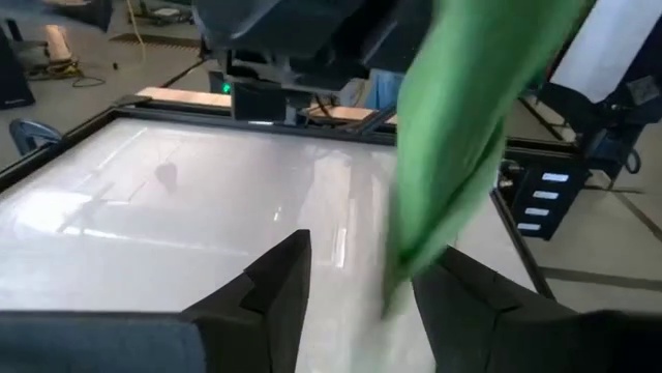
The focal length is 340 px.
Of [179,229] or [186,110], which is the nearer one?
[179,229]

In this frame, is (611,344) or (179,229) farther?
(179,229)

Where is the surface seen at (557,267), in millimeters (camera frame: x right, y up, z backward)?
(1077, -377, -1596)

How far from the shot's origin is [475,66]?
0.06 metres

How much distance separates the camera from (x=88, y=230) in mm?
423

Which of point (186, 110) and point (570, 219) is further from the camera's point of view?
point (570, 219)

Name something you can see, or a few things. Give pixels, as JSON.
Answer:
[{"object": "broad green leaf", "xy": [455, 135]}]

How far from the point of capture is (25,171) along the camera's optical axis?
1.668ft

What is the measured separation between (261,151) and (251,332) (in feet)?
1.91

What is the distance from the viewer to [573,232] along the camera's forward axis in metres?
1.81

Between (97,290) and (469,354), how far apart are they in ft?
1.33

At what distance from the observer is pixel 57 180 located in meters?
0.50

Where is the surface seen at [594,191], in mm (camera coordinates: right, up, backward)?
(1701, -12, -2159)

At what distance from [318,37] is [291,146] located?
0.56 m

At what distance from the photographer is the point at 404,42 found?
0.306ft

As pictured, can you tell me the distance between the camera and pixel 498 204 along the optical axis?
53.2cm

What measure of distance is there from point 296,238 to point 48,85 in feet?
12.97

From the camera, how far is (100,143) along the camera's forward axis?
59.7 centimetres
